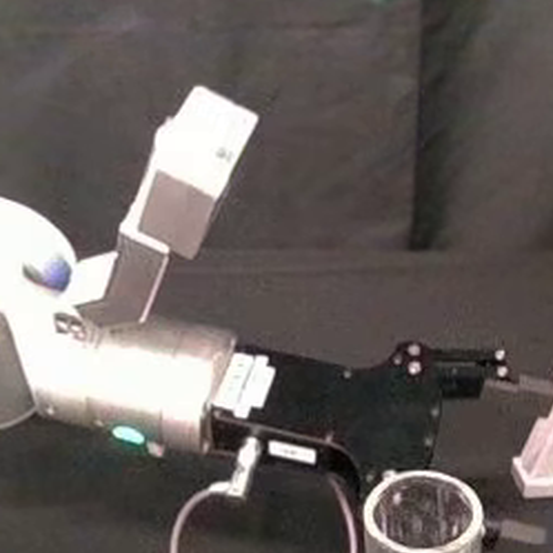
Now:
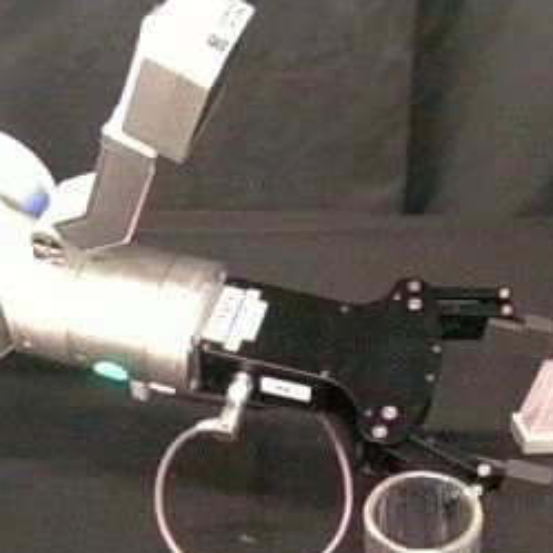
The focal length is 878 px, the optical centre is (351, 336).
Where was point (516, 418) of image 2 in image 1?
[516, 463]
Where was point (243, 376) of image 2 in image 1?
[252, 441]
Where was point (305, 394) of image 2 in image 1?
[310, 456]
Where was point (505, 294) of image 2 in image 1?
[501, 355]
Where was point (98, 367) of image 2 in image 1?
[117, 431]
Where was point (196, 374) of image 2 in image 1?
[208, 437]
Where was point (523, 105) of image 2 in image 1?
[526, 144]
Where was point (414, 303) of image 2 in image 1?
[414, 366]
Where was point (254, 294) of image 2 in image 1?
[262, 360]
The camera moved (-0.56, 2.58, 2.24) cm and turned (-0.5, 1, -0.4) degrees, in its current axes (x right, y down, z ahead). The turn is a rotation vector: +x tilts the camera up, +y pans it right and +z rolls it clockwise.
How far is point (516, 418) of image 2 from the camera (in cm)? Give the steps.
Same point in image 1: (516, 463)
Lens distortion: small
Corrected for the turn = (516, 463) rotated by (0.5, -1, 0.4) degrees = (499, 456)
Disparity in y = 456 - 418 = 38 px
Pixels from centre = 456 - 336 = 120 px
Depth = (focal length * move down - pixels from centre * move ahead) / disparity = (878 * 2.58 - 120 * 2.24) / 38 = (2265.24 - 268.8) / 38 = 1996.44 / 38 = 52.5 cm
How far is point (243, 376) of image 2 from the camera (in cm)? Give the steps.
Same point in image 1: (252, 441)
Lens distortion: small
Corrected for the turn = (252, 441) rotated by (0.5, -1, 0.4) degrees = (236, 433)
Disparity in y = 433 - 376 = 57 px
Pixels from centre = 433 - 336 = 97 px
Depth = (focal length * move down - pixels from centre * move ahead) / disparity = (878 * 2.58 - 97 * 2.24) / 57 = (2265.24 - 217.28) / 57 = 2047.96 / 57 = 35.9 cm
